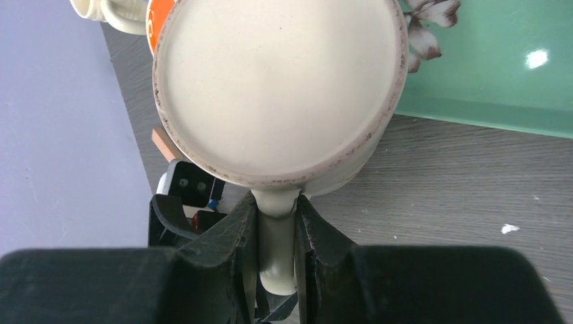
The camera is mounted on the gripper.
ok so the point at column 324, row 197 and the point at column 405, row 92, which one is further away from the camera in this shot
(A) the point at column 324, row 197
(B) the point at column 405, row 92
A
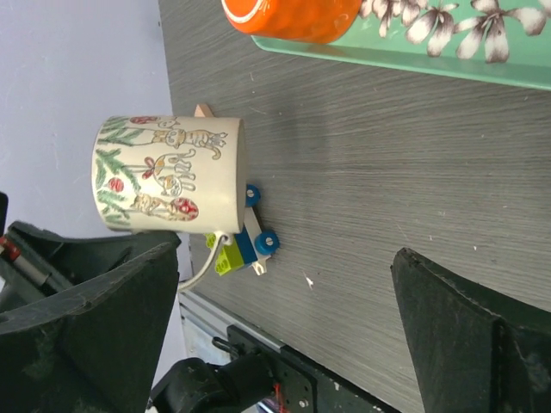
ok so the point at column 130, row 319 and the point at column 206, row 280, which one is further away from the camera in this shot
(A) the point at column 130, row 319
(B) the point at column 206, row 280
B
